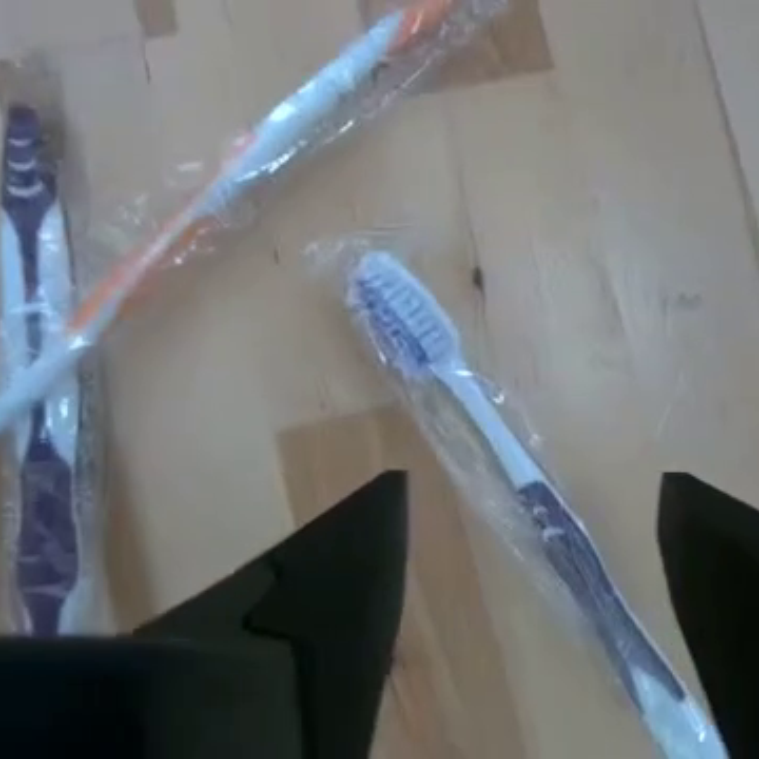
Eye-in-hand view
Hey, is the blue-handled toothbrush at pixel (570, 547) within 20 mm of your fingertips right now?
No.
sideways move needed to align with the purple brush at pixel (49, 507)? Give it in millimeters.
100 mm to the left, roughly.
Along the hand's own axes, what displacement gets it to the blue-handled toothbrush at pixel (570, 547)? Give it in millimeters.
It's 13 mm to the right, 39 mm down and 45 mm forward in the gripper's frame.
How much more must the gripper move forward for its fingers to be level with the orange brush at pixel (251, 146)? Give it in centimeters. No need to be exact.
That'd be 8 cm.
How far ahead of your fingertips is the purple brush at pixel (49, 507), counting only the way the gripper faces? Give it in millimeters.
29 mm along the approach axis.
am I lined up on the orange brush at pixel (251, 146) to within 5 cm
No.
